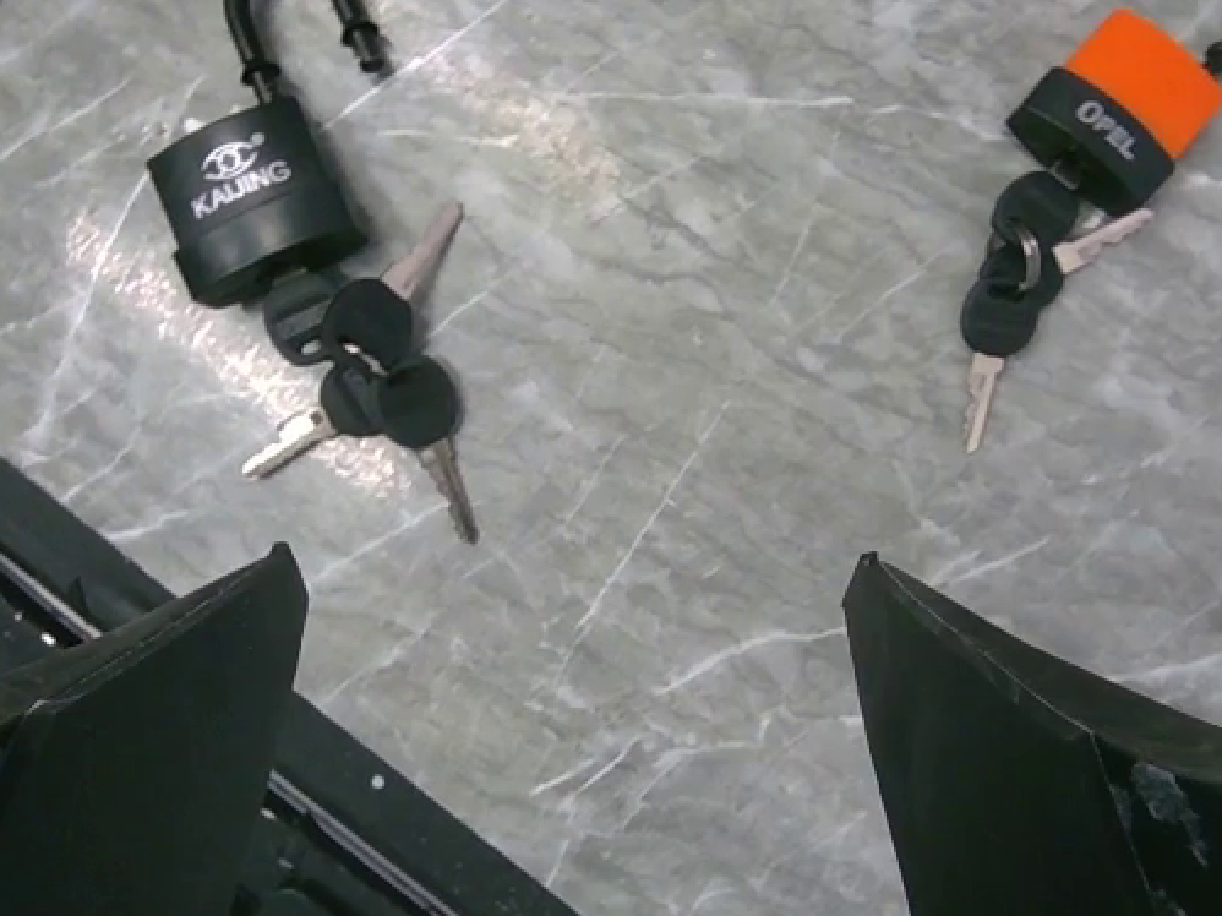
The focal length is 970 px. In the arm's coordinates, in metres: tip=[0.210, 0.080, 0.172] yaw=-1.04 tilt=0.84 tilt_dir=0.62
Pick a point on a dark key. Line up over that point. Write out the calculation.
Dark key: at (1034, 202)
Going straight down, the gripper lands at: (645, 501)
Error right in the image: about 0.115 m
Error up in the image: about 0.090 m
Image right, in the arm's axes = (cos(yaw), sin(yaw)) = (cos(-1.04), sin(-1.04)) = (0.506, -0.862)
Image up, in the arm's axes = (-sin(yaw), cos(yaw)) = (0.862, 0.506)
Move = error right * image right + error up * image up = 0.115 * (0.506, -0.862) + 0.090 * (0.862, 0.506) = (0.136, -0.054) m
Target = tip + move = (0.210, 0.080) + (0.136, -0.054) = (0.346, 0.026) m
Distance to move = sqrt(0.136^2 + (-0.054)^2) = 0.146 m
Lined up before the move (within 0.02 m)? 0.146 >= 0.02, so no
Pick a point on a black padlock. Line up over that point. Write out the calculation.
Black padlock: at (251, 189)
Going straight down, the gripper lands at: (645, 501)
Error right in the image: about -0.118 m
Error up in the image: about 0.097 m
Image right, in the arm's axes = (cos(yaw), sin(yaw)) = (cos(-1.04), sin(-1.04)) = (0.506, -0.862)
Image up, in the arm's axes = (-sin(yaw), cos(yaw)) = (0.862, 0.506)
Move = error right * image right + error up * image up = -0.118 * (0.506, -0.862) + 0.097 * (0.862, 0.506) = (0.024, 0.151) m
Target = tip + move = (0.210, 0.080) + (0.024, 0.151) = (0.234, 0.231) m
Distance to move = sqrt(0.024^2 + 0.151^2) = 0.153 m
Lined up before the move (within 0.02 m)? 0.153 >= 0.02, so no
